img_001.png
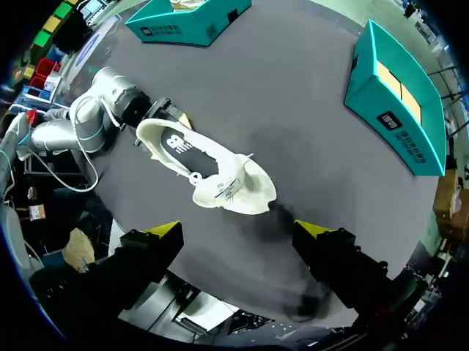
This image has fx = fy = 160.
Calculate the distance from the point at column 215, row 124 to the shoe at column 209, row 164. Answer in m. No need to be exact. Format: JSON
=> {"result_m": 0.10}
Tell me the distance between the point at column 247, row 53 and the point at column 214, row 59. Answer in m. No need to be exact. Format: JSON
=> {"result_m": 0.09}
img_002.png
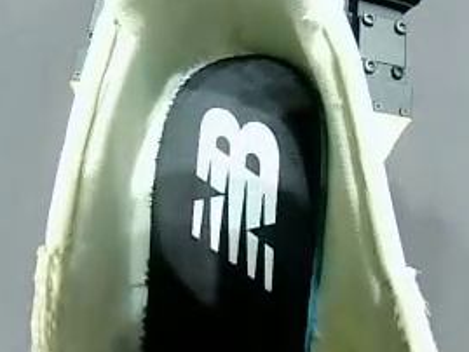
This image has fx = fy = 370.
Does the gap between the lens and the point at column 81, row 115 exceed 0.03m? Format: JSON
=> {"result": true}
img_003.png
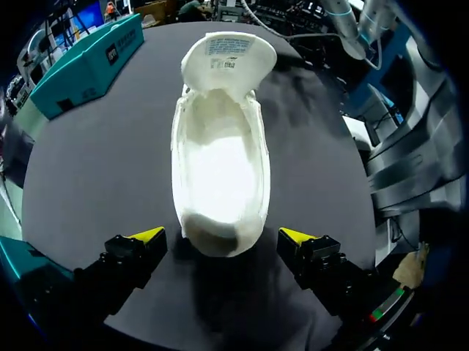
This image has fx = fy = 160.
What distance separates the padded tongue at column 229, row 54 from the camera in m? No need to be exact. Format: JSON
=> {"result_m": 0.10}
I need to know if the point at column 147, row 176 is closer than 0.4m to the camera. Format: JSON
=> {"result": true}
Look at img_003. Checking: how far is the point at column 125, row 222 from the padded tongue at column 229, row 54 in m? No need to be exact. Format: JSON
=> {"result_m": 0.23}
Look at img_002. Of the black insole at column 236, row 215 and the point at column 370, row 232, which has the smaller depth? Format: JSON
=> {"result": "point at column 370, row 232"}
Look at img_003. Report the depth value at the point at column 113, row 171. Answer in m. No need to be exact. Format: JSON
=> {"result_m": 0.20}
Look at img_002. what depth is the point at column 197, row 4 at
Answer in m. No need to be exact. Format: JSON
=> {"result_m": 0.09}
